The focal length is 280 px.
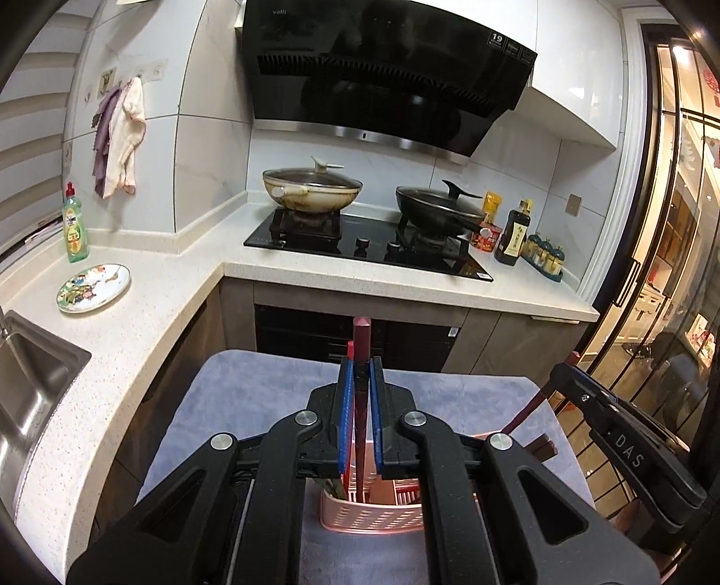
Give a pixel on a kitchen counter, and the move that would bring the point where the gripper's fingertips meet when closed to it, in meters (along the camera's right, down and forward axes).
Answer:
(149, 288), offset (-0.445, -0.042, 0.327)

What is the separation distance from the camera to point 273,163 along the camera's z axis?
3.413 ft

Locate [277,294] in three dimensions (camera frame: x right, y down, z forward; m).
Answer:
(-0.214, 0.007, 0.688)

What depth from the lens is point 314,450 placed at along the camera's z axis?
0.07 meters

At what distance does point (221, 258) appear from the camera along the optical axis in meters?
0.62

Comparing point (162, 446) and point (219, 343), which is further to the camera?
point (219, 343)

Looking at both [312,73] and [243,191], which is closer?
[312,73]

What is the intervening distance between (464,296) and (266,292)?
52.4 centimetres

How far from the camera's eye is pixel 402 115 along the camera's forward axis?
87.1 cm

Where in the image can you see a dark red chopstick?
[361,360]

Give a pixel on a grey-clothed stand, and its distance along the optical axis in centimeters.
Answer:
(252, 396), 39.8 centimeters

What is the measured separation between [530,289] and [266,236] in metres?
0.89

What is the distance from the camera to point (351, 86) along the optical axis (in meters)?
0.77

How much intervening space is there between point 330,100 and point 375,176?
0.39 meters

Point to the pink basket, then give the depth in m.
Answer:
(360, 518), 0.198 m

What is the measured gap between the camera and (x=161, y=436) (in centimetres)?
35.3

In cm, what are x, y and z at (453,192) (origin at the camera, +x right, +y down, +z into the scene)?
(30.6, -32.8, 84.0)

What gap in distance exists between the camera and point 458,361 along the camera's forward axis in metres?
0.86

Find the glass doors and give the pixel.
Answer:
(666, 225)

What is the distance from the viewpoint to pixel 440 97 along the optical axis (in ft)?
2.54

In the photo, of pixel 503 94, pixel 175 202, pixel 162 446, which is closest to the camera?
pixel 162 446

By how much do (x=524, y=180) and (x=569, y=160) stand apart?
0.932 ft
